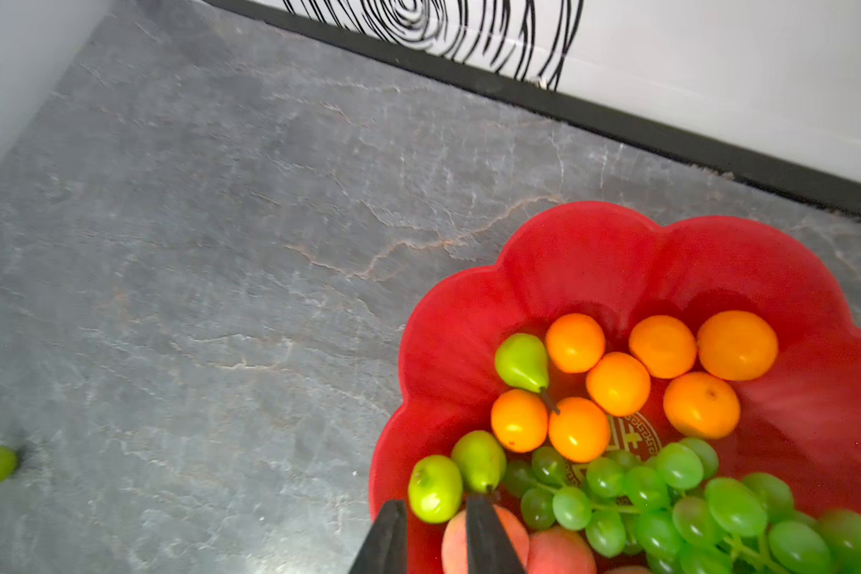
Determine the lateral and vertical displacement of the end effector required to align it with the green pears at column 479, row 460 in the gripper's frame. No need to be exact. right 26 mm, then down 67 mm
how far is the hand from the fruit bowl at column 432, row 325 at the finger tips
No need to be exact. about 121 mm
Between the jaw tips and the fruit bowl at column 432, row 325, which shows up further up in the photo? the fruit bowl at column 432, row 325
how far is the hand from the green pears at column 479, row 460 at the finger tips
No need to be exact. about 104 mm
